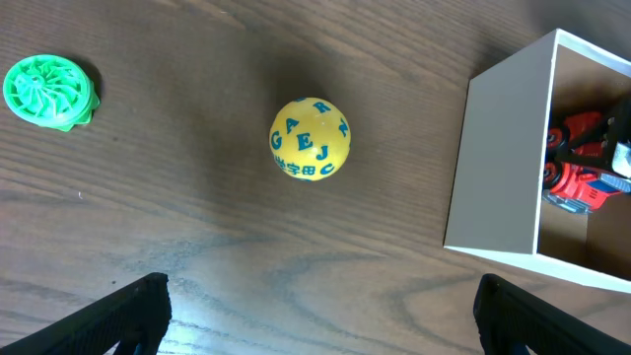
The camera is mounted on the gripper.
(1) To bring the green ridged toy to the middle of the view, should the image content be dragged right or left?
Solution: right
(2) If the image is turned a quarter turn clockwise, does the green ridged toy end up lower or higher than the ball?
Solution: higher
